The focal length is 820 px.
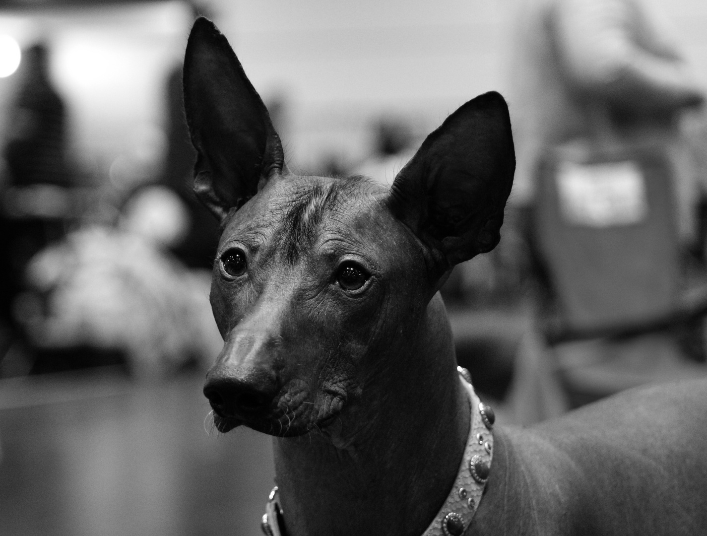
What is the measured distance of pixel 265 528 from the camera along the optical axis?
3.98 feet

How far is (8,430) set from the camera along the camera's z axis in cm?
402

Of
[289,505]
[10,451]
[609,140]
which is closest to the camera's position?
[289,505]

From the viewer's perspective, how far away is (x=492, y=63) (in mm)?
8250

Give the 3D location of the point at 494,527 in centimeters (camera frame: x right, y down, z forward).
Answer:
(19, 35, 109)

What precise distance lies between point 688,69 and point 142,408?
3253 mm

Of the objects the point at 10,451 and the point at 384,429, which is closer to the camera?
the point at 384,429

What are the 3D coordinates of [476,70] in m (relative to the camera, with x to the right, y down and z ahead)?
(1.23, -1.97, 8.19)

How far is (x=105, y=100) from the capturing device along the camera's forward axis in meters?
7.79

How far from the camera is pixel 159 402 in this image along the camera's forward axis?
468 centimetres

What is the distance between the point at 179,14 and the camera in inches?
183

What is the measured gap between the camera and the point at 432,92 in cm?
818

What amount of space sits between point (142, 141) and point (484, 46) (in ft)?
11.7

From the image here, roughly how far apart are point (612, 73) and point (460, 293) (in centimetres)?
393

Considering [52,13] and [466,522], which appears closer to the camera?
[466,522]

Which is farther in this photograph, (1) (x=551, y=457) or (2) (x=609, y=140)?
(2) (x=609, y=140)

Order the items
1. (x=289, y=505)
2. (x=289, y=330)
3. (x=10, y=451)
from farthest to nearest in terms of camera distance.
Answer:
1. (x=10, y=451)
2. (x=289, y=505)
3. (x=289, y=330)

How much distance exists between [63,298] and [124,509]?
2.20m

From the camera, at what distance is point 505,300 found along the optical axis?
22.1 ft

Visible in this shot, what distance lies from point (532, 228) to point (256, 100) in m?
1.69

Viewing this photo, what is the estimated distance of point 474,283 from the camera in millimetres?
6828

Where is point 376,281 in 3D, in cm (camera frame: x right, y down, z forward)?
(3, 2, 103)

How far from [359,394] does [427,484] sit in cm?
19
